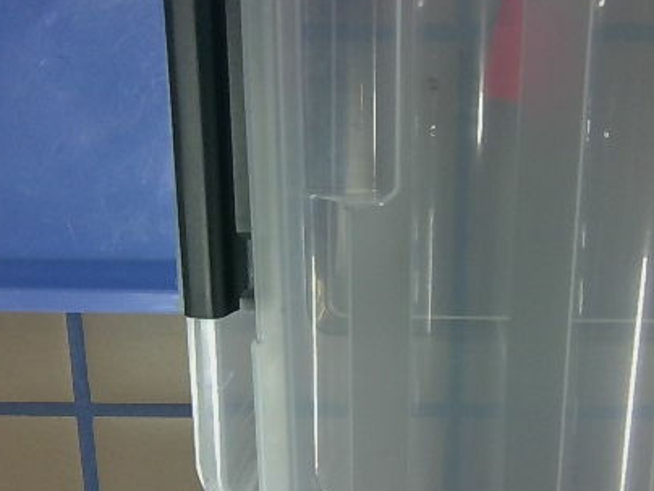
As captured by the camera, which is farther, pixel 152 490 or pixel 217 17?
pixel 152 490

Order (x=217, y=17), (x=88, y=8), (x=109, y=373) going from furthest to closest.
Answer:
(x=109, y=373), (x=88, y=8), (x=217, y=17)

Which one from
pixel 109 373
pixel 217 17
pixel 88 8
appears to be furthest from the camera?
pixel 109 373

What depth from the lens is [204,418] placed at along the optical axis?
304 mm

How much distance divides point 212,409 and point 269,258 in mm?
66

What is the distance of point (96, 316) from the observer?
1.623 ft

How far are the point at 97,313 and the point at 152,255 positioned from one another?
54 mm

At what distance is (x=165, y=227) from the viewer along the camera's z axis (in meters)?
0.473

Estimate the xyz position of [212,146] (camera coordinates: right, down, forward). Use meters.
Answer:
(-0.040, -0.035, 0.271)

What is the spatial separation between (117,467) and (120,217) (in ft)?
0.577

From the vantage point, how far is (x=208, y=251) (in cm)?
27.9

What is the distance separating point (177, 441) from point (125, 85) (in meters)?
0.235

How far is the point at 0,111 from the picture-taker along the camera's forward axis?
459 millimetres

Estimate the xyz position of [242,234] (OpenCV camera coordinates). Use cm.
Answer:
(-3.1, -0.4, 28.4)

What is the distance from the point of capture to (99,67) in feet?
1.461

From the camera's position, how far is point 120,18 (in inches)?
17.13

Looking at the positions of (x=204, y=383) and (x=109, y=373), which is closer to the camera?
(x=204, y=383)

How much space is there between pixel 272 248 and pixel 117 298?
216 mm

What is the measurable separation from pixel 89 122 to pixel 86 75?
2.7cm

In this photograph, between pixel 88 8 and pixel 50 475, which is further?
pixel 50 475

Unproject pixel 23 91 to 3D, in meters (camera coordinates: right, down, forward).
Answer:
(-0.176, -0.090, 0.454)

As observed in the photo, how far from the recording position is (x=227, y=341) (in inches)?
11.64

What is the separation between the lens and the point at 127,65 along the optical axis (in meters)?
0.443
